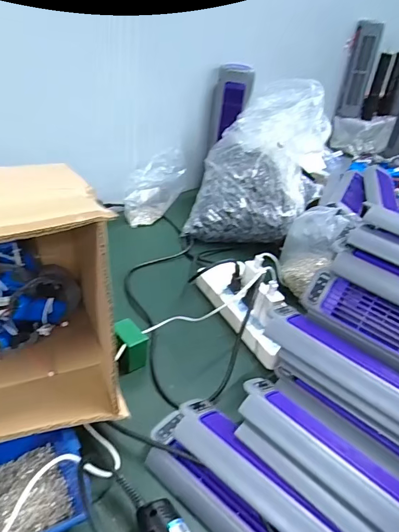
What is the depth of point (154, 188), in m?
0.926
